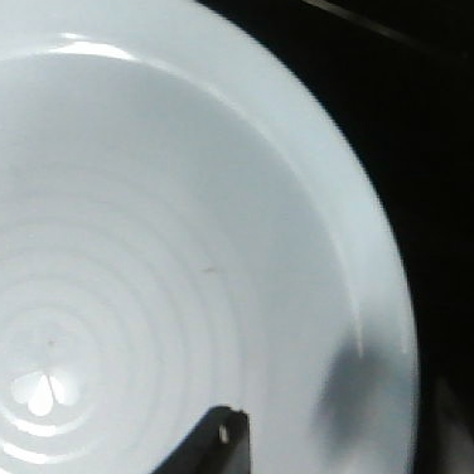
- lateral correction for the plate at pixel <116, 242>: left
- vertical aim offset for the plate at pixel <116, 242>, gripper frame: up 27 mm
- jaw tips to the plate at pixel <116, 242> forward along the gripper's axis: 41 mm
